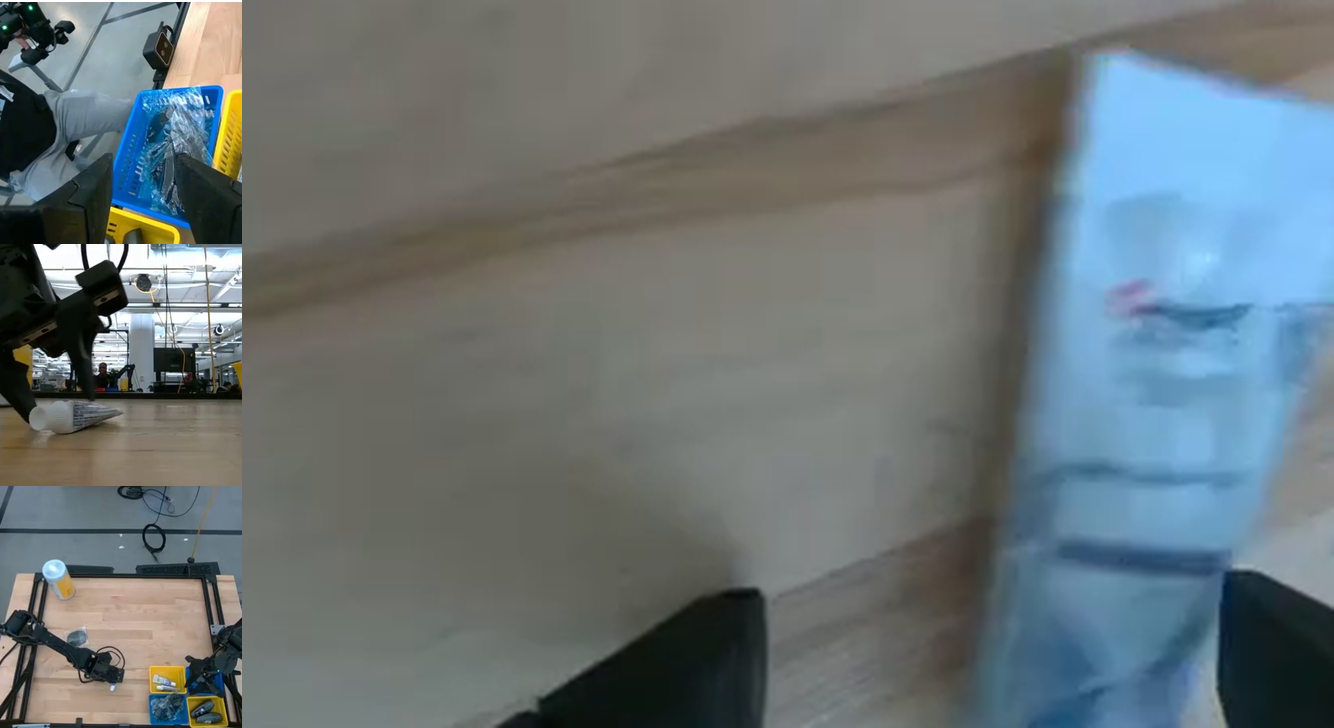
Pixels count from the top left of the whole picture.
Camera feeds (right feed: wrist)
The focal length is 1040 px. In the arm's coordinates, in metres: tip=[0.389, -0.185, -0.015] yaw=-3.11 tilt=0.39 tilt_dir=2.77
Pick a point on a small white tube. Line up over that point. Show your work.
Small white tube: at (1150, 483)
Spot straight below the gripper: (978, 608)
Gap right in the image ≈ 0.013 m
Gap up in the image ≈ 0.018 m
Image right, in the arm's axes = (cos(yaw), sin(yaw)) = (cos(-3.11), sin(-3.11)) = (-1.000, -0.032)
Image up, in the arm's axes = (-sin(yaw), cos(yaw)) = (0.032, -1.000)
Move = gap right × image right + gap up × image up = 0.013 × (-1.000, -0.032) + 0.018 × (0.032, -1.000) = (-0.012, -0.018) m
Target = tip + move = (0.389, -0.185) + (-0.012, -0.018) = (0.377, -0.203) m
Length of the move = √((-0.012)² + (-0.018)²) = 0.022 m
Lined up before moving (within 0.02 m)? 0.022 ≥ 0.02, so no
